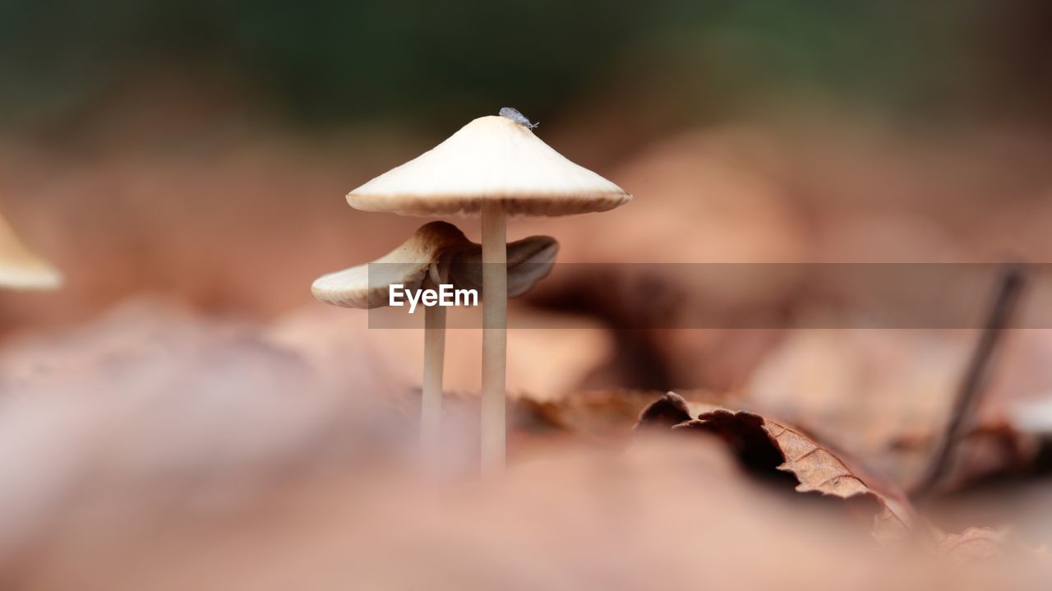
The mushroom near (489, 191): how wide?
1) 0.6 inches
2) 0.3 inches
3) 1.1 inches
3

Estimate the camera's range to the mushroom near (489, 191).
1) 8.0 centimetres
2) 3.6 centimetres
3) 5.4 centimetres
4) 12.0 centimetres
4

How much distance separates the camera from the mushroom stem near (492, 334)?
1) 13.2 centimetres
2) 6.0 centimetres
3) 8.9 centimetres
1

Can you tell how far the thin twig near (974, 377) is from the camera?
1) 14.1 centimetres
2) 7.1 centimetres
1

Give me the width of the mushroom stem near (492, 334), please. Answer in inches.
0.1 inches

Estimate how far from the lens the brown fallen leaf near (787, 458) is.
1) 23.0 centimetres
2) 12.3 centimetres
2

